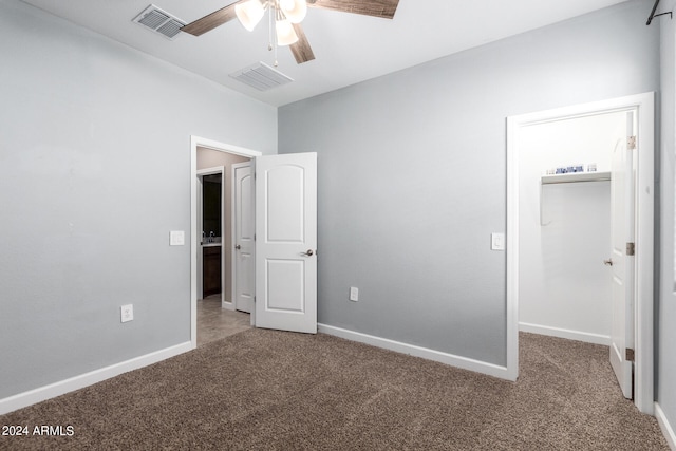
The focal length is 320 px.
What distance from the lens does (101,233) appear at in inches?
98.3

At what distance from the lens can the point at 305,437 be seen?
181 centimetres

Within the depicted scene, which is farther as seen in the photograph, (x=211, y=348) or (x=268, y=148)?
(x=268, y=148)

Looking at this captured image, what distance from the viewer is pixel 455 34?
2.48 metres

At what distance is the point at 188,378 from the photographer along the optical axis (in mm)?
2514

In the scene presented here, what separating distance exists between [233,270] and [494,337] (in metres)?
3.41

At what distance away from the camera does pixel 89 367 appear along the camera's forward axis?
2.42 meters

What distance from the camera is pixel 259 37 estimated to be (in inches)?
98.9

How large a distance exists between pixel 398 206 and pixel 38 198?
110 inches

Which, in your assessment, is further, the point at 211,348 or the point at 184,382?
the point at 211,348

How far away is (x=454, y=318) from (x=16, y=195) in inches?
133

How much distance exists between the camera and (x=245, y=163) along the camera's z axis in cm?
430

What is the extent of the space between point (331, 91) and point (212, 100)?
4.15 ft

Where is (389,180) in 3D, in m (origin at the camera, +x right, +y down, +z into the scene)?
(0.51, -0.45, 3.16)

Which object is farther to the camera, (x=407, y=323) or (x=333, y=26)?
(x=407, y=323)

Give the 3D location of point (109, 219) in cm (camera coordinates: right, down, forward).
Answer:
(-183, -5, 254)

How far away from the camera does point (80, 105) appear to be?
238 centimetres

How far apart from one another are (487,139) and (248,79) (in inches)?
92.2

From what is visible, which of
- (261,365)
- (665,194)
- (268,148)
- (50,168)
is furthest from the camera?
(268,148)

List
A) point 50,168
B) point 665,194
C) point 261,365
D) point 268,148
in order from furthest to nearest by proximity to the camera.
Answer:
point 268,148, point 261,365, point 50,168, point 665,194

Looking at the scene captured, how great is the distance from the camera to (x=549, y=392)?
2299 mm

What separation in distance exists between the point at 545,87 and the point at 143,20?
299 cm

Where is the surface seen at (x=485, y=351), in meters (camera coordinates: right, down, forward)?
(1.22, 1.04, 2.63)
